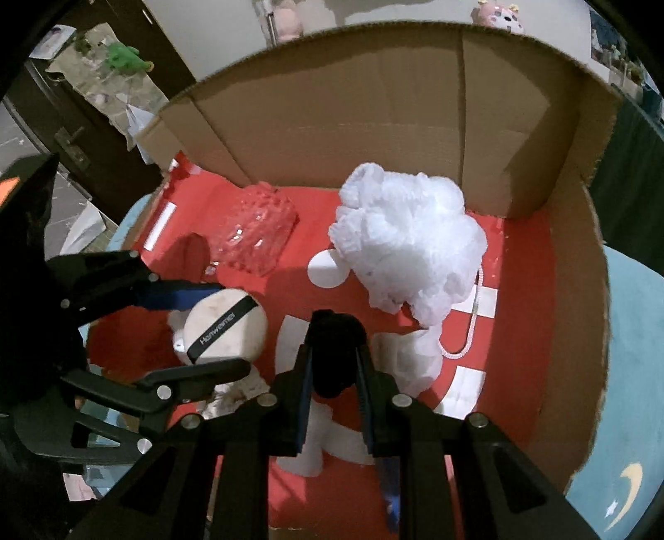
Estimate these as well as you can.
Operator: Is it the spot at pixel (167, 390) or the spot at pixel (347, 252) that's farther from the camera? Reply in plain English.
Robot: Of the spot at pixel (167, 390) and the spot at pixel (347, 252), the camera is farther from the spot at pixel (347, 252).
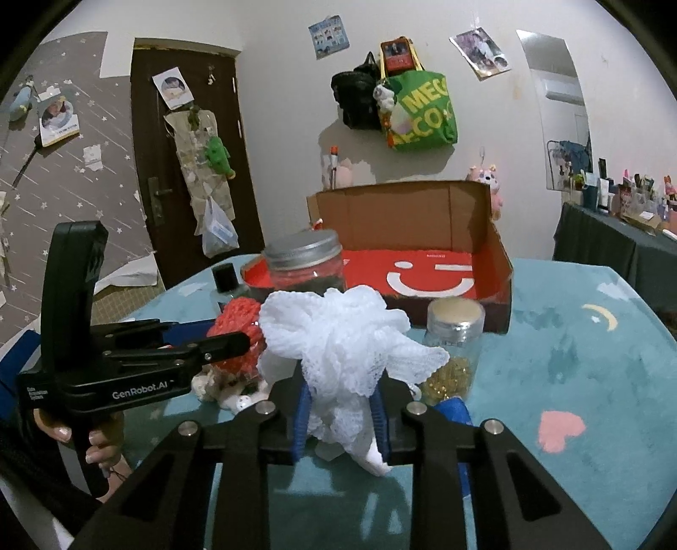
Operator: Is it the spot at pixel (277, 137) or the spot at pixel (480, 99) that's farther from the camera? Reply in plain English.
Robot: Of the spot at pixel (277, 137) and the spot at pixel (480, 99), the camera is farther from the spot at pixel (277, 137).
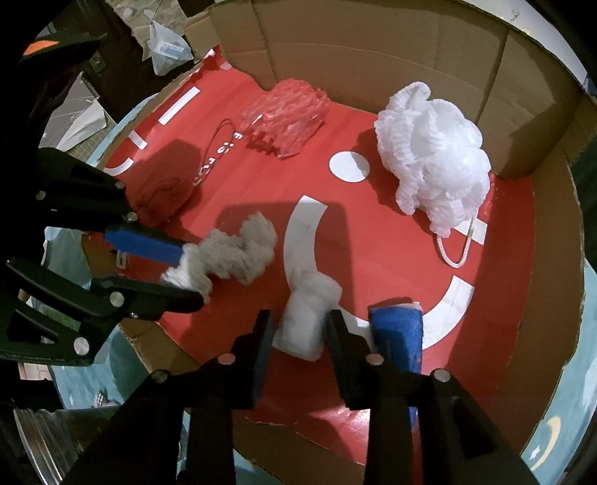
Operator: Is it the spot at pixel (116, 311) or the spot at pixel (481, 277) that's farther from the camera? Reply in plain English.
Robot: Of the spot at pixel (116, 311) and the spot at pixel (481, 277), the camera is farther from the spot at pixel (481, 277).
